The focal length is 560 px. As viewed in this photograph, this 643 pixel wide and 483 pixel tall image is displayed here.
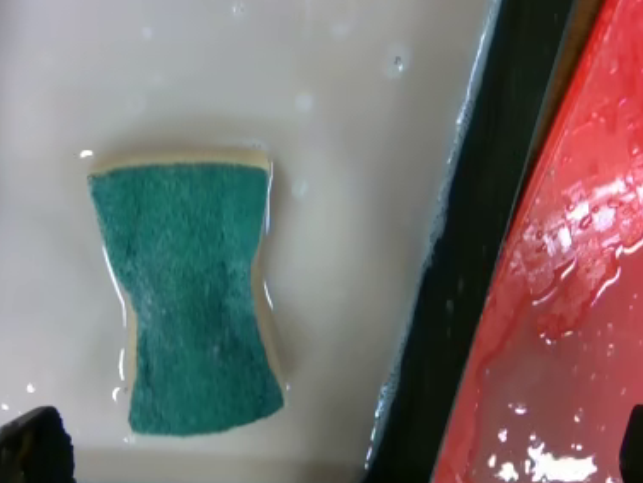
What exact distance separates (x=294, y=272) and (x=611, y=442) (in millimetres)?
186

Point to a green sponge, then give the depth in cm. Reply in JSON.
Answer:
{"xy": [191, 301], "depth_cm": 17.8}

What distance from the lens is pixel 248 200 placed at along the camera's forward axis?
0.17 metres

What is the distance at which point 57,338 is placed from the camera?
0.638 ft

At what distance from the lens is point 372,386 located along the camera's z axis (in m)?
0.23

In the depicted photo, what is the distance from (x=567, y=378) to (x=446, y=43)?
0.16 metres

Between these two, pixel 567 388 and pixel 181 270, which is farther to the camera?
pixel 567 388

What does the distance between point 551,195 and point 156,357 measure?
0.17m

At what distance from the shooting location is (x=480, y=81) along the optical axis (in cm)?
20.3

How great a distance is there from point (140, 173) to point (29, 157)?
0.04 m

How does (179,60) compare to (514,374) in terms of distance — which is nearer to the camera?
(179,60)

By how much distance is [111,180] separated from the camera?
16.8cm

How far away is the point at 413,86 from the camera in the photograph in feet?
0.66

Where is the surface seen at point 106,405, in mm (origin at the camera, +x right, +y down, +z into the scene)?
(-78, 59, 204)

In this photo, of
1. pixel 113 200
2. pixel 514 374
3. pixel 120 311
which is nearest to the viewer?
pixel 113 200

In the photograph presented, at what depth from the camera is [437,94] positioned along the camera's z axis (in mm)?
204

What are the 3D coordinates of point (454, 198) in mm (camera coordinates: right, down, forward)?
(51, -16, 208)

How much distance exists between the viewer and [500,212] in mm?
187
